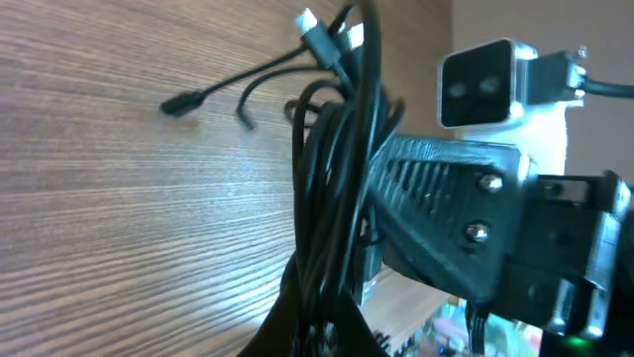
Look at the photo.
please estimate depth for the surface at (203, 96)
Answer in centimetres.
The camera is 28.4 cm from the surface at (203, 96).
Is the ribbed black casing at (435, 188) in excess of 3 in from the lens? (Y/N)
Y
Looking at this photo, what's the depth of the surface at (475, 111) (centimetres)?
It's 16.9 cm away.
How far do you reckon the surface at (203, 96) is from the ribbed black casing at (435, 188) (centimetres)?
I'd say 23.1 cm.
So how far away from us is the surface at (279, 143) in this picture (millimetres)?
Depth: 353 mm.
